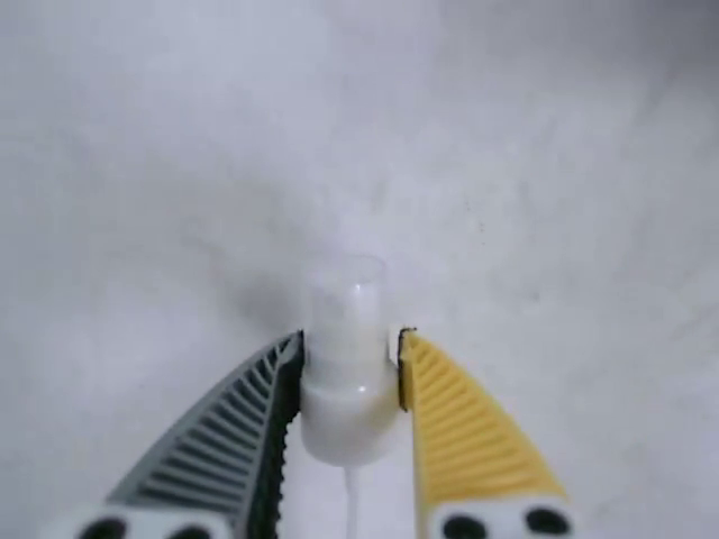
1. Quick one: depth of the spot at (645, 428)?
A) 153 millimetres
B) 245 millimetres
C) 392 millimetres
A
2. does the camera sit more than 99 millimetres from the spot at (500, 234)
A) No
B) Yes
B
3. The worktop at (538, 146) vs the spot at (693, 512), which is nearer the lens?
A) the worktop at (538, 146)
B) the spot at (693, 512)
A
4. Find the real distance, not the image one, between the worktop at (538, 146) and the spot at (500, 234).
25 millimetres
